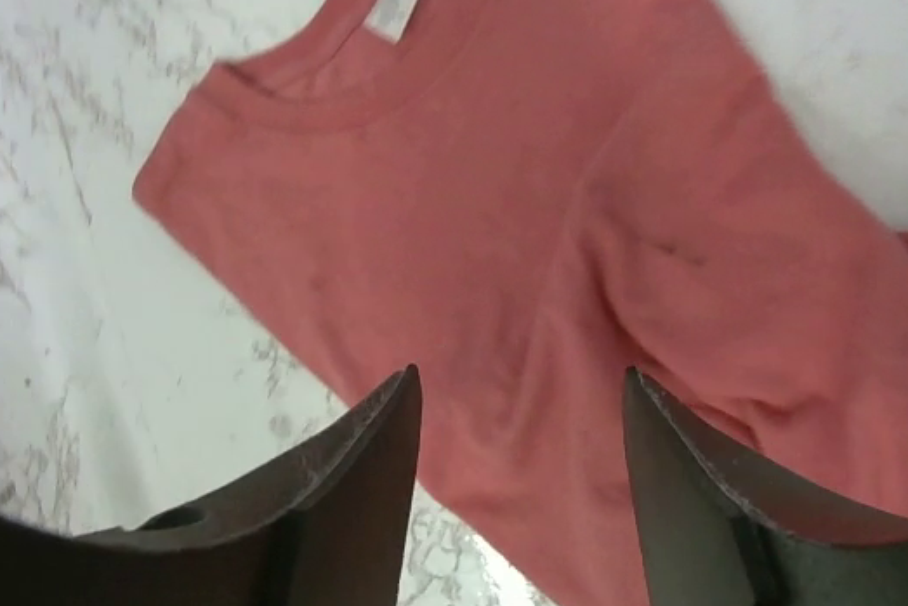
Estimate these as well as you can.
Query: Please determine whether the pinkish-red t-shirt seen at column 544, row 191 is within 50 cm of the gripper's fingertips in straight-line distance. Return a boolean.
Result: True
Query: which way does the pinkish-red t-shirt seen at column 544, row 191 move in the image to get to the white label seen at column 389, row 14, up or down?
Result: up
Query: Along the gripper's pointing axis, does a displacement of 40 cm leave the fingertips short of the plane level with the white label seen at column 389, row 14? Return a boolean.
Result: False
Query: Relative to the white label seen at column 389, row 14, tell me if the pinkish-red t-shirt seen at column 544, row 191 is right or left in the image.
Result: right
